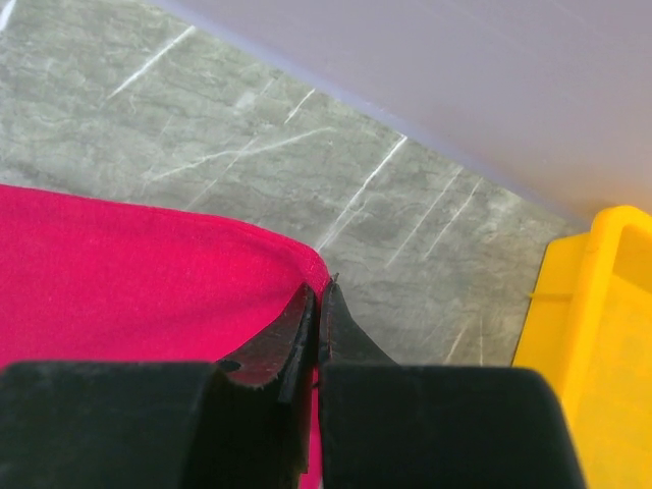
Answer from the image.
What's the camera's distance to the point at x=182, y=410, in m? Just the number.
0.032

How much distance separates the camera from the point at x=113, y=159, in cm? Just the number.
22.4

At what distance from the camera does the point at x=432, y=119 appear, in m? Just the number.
0.260

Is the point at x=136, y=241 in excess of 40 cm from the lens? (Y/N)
N.

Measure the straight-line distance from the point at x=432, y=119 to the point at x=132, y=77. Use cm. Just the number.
18.4

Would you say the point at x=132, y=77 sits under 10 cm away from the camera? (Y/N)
N.

